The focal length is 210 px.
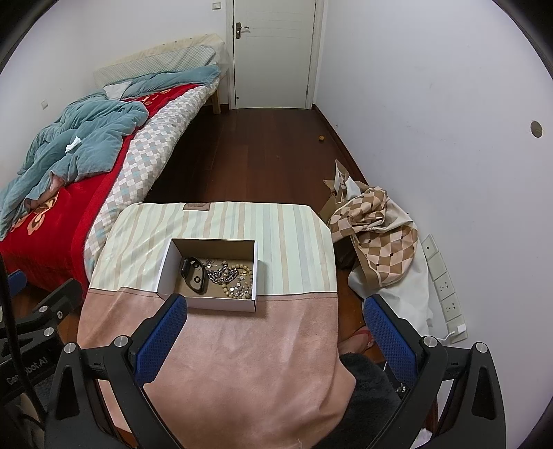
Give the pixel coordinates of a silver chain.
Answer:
(221, 274)

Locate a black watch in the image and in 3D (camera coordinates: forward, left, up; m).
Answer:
(193,274), at (0.424, 0.173, -0.085)

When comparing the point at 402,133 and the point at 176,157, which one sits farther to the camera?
the point at 176,157

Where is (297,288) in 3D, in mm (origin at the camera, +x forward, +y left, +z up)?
(419, -45, -109)

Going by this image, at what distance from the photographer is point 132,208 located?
520 millimetres

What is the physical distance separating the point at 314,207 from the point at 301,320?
2.928 ft

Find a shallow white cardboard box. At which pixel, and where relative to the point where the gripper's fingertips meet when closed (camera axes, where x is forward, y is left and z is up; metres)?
(207,302), offset (0.214, 0.119, -0.082)

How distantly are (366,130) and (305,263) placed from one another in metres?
1.107

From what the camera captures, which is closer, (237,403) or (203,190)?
(237,403)

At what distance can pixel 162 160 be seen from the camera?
0.734 m

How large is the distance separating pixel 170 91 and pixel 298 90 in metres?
1.395

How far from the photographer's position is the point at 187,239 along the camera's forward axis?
1.304 ft

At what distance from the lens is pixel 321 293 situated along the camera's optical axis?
16.33 inches

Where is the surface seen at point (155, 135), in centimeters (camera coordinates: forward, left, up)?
(76.3, 53.3, 44.0)

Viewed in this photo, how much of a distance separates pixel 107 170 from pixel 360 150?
4.594 feet

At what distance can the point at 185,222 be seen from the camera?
503 mm

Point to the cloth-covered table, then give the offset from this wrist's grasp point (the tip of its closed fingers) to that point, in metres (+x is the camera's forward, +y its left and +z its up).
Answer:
(259, 345), offset (0.219, 0.029, -0.164)

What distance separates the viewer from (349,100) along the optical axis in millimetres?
1265

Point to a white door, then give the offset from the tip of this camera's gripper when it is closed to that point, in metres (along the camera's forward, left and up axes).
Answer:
(272,51), offset (1.429, 0.023, 1.878)

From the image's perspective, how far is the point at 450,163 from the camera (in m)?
0.538

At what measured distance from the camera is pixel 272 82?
1.856 meters

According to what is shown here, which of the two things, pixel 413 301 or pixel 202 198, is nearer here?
pixel 413 301
